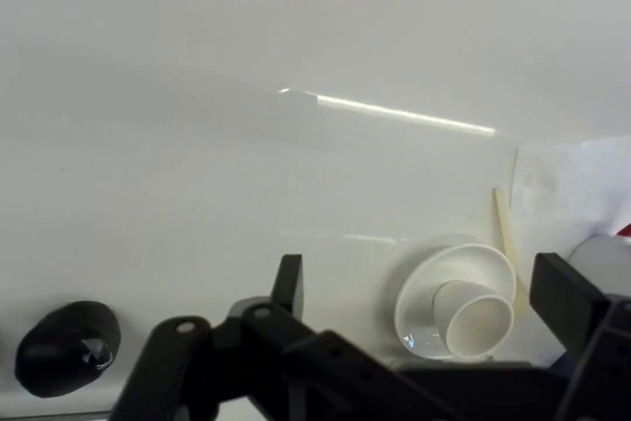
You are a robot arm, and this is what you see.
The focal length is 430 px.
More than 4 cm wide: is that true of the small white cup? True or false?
true
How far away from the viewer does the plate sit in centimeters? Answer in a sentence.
It's roughly 38.4 cm from the lens.
